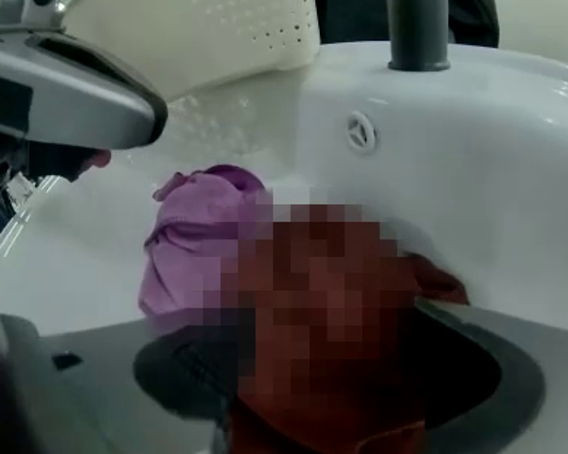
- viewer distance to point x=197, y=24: 5 inches
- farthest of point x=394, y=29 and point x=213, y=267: point x=213, y=267
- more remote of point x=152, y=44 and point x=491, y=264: point x=152, y=44
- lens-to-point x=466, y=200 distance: 3 inches
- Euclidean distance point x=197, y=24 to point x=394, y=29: 6 inches
